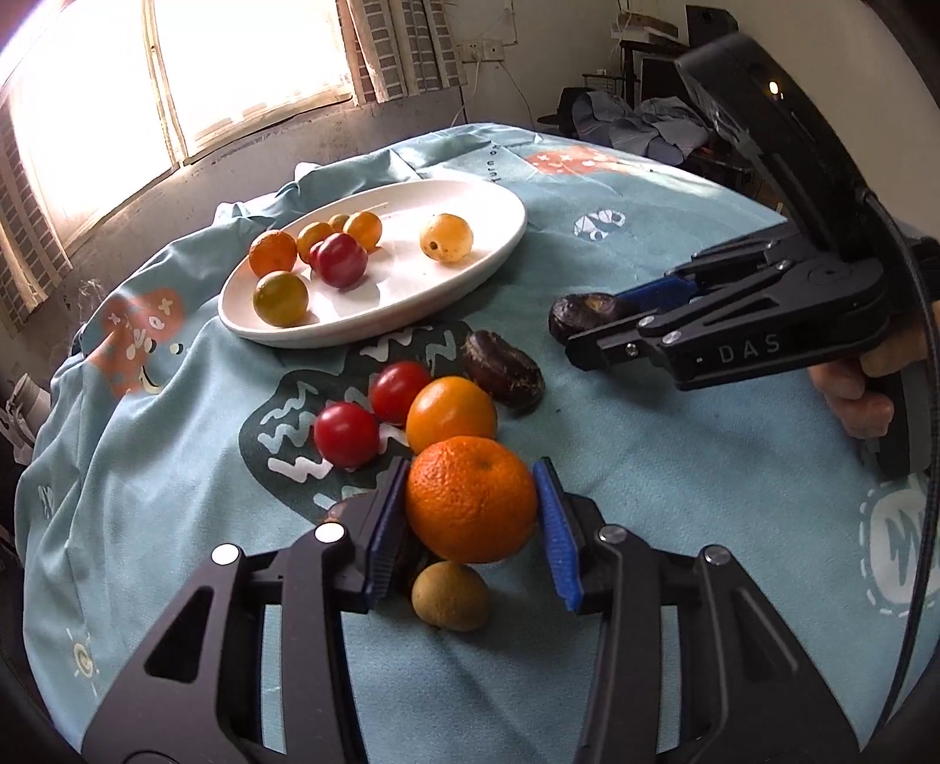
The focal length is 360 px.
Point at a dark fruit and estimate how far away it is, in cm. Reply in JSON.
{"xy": [514, 380], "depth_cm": 15.1}
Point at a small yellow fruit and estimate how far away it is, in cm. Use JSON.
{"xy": [448, 592], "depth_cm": 10.1}
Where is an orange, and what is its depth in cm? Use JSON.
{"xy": [471, 502], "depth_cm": 9.7}
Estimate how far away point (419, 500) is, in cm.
10.2
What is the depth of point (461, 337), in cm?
19.7
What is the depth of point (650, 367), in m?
0.178
